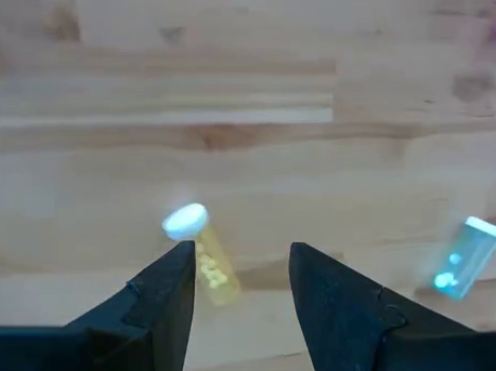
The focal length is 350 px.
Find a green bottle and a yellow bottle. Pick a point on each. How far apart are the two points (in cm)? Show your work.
Green bottle: at (462, 257), depth ≈ 27.8 cm
Yellow bottle: at (206, 257), depth ≈ 24.4 cm
Gap in the image plane ≈ 20.4 cm
Depth gap = 27.8 - 24.4 = 3.4 cm
Total distance = √(gap in the image plane² + depth gap²) = √(20.4² + 3.4²) = 20.7 cm
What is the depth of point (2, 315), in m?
0.225
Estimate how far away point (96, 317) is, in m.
0.061
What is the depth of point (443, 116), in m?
0.253
